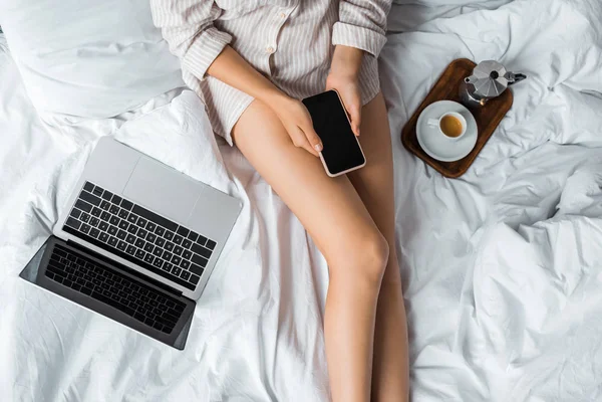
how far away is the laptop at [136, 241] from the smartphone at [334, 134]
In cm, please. 42.1 cm
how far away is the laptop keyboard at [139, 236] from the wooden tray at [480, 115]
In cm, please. 73.6 cm
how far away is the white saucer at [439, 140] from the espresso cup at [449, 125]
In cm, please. 3.8 cm
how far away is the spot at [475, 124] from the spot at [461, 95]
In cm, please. 8.9 cm
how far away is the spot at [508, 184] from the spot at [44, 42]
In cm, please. 94.4 cm
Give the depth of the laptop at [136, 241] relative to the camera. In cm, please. 152.4 cm
